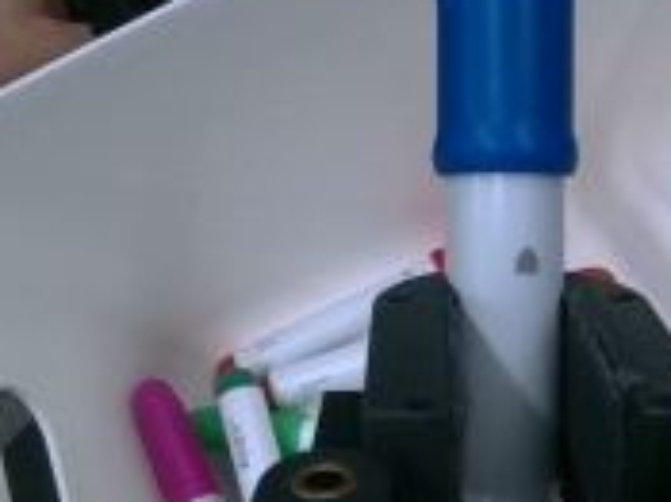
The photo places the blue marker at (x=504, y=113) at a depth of 90 mm.
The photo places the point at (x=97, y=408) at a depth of 259 mm.
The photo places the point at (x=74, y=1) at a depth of 346 mm.
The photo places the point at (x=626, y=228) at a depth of 302 mm.
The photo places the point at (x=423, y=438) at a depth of 70 mm.
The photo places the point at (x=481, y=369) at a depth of 91 mm.
